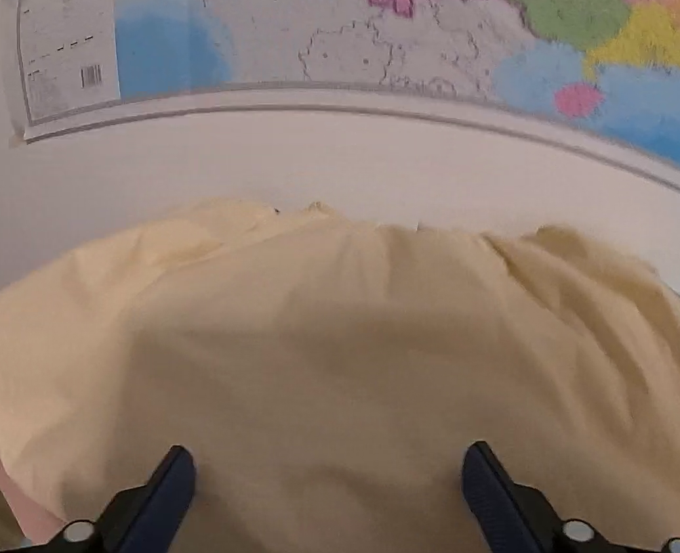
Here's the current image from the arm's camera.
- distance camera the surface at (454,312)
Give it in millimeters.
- 176 millimeters
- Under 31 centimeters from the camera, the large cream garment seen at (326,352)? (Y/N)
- Y
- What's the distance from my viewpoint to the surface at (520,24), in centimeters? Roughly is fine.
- 22 centimeters
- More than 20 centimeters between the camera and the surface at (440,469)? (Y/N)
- N
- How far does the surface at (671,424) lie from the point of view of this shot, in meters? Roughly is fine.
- 0.11 meters
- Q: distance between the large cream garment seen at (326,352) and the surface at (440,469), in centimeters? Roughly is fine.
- 7 centimeters
